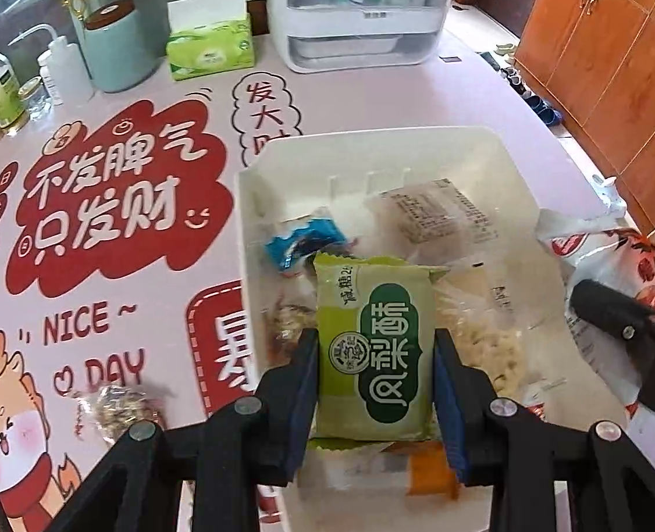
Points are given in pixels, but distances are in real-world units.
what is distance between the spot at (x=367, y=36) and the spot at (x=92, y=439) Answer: About 57.0 cm.
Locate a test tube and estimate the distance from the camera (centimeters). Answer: Not in view.
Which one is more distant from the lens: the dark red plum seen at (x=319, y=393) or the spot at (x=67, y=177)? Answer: Not found.
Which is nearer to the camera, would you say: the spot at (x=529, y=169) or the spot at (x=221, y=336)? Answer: The spot at (x=221, y=336).
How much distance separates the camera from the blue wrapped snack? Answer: About 30.4 cm.
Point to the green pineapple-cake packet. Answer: (x=374, y=350)
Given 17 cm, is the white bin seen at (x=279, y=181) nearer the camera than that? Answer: No.
